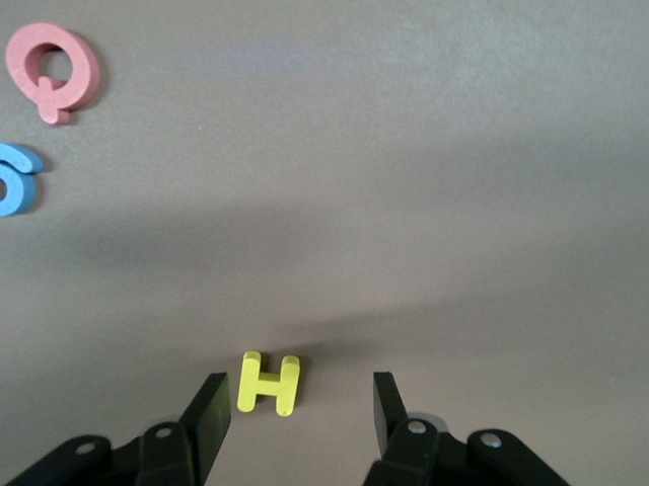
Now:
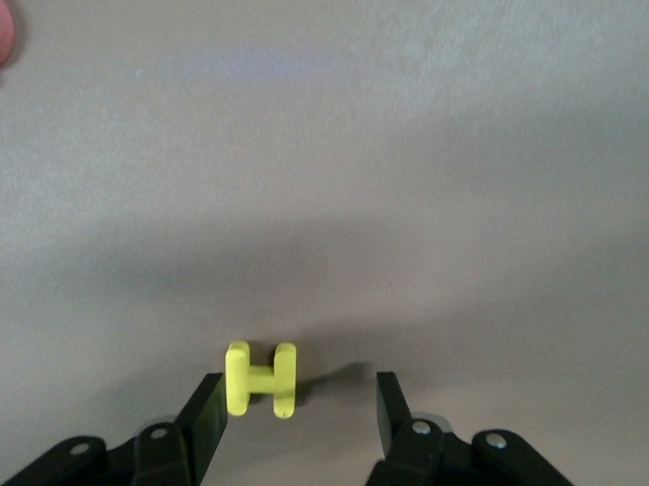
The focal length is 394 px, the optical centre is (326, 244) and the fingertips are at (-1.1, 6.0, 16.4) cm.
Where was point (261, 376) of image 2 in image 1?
[267, 380]
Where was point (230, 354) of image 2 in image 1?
[243, 362]
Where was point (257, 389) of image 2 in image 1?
[262, 391]
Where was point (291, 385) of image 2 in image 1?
[293, 388]
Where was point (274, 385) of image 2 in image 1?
[278, 389]
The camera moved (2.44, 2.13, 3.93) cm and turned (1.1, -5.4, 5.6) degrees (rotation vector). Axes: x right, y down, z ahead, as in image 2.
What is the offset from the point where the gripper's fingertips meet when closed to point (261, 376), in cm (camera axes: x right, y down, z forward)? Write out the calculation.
In image 1: (267, 380)
Lens distortion: small
Corrected for the turn = (267, 380) rotated by (-1.1, 5.4, -5.6) degrees = (318, 391)
Parallax in x = 318 - 261 = 57 px
Pixels from centre = 318 - 326 = -8 px
Depth = (focal length * move right - pixels from centre * move ahead) / parallax = (394 * 2.44 - (-8) * 3.93) / 57 = (961.36 - (-31.44)) / 57 = 992.8 / 57 = 17.4 cm
Right of the camera = (x - centre x) * depth / focal length = (261 - 326) * 17.4 / 394 = -2.9 cm
Down from the camera = (y - centre y) * depth / focal length = (376 - 244) * 17.4 / 394 = 5.8 cm
Offset = (right, down, depth) - fingertips = (-2.9, 5.8, 17.4) - (-1.1, 6.0, 16.4) = (-1.8, -0.2, 1.0) cm
Between the fingers? maybe
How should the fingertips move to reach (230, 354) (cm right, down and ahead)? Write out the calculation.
In image 1: (243, 362)
Lens distortion: small
Corrected for the turn = (243, 362) rotated by (-1.1, 5.4, -5.6) degrees = (293, 374)
Parallax in x = 293 - 230 = 63 px
Pixels from centre = 293 - 326 = -33 px
Depth = (focal length * move right - pixels from centre * move ahead) / parallax = (394 * 2.44 - (-33) * 3.93) / 63 = (961.36 - (-129.69)) / 63 = 1091.05 / 63 = 17.3 cm
Right of the camera = (x - centre x) * depth / focal length = (230 - 326) * 17.3 / 394 = -4.2 cm
Down from the camera = (y - centre y) * depth / focal length = (354 - 244) * 17.3 / 394 = 4.8 cm
Offset = (right, down, depth) - fingertips = (-4.2, 4.8, 17.3) - (-1.1, 6.0, 16.4) = (-3.1, -1.2, 0.9) cm
Between the fingers? maybe
